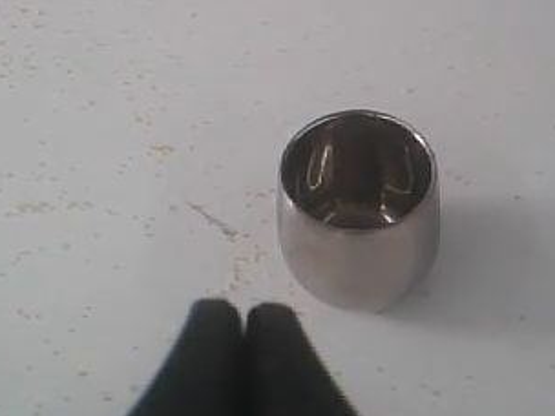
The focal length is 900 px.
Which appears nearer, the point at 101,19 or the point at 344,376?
the point at 344,376

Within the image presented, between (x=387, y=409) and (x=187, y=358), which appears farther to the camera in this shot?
(x=387, y=409)

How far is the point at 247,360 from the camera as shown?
0.100m

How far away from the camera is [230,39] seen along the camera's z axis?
57.0 centimetres

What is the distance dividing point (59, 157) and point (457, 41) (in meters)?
0.251

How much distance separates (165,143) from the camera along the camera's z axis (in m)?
0.522

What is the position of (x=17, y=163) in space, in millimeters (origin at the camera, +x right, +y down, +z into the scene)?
(-153, -26, 523)

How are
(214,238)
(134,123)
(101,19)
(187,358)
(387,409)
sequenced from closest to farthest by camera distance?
(187,358) < (387,409) < (214,238) < (134,123) < (101,19)

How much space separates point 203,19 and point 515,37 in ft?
0.649

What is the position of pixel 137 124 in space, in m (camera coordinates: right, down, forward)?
(-0.084, -0.050, 0.533)

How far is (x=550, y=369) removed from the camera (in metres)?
0.420

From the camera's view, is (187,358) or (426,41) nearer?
(187,358)

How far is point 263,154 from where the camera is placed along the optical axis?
1.676ft

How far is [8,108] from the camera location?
0.552 meters

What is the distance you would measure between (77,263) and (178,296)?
60 millimetres

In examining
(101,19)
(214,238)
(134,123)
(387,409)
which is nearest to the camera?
(387,409)

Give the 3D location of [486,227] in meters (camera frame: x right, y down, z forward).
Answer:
(0.106, 0.009, 0.468)

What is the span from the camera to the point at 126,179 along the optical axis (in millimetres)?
508

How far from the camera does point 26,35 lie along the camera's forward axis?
1.940 ft

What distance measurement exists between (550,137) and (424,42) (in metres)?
0.101

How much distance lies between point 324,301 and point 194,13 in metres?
0.238

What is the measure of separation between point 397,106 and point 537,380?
0.177m

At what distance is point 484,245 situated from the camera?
462 mm
